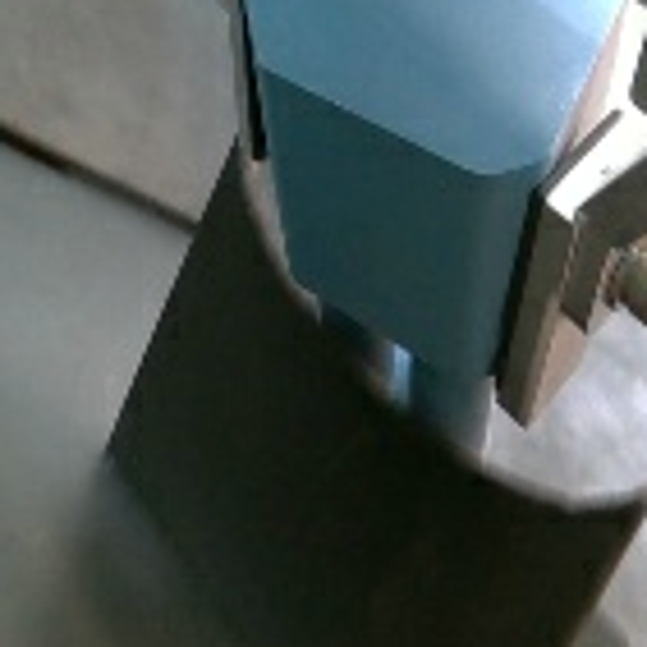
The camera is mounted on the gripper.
A string stretched from point <539, 626> to point <364, 507> would measure 4cm.
Point <438, 162> has a depth from the camera of 14cm.
Point <575, 534> lies at roughly 13cm from the camera.
Point <373, 401> appears at a camera distance of 16cm.
Of point <66, 369> and point <539, 626>, the one nearer the lens is point <539, 626>.
